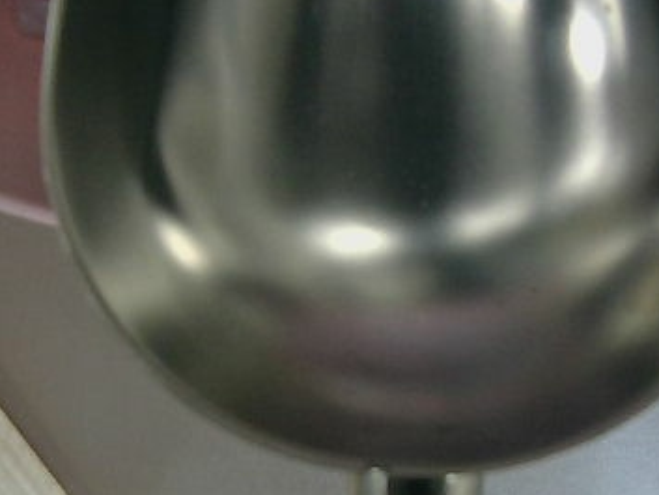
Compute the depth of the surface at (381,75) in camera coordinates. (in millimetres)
131 mm.

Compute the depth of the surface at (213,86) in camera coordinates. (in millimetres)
133 mm.

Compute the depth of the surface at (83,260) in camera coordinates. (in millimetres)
134 mm.

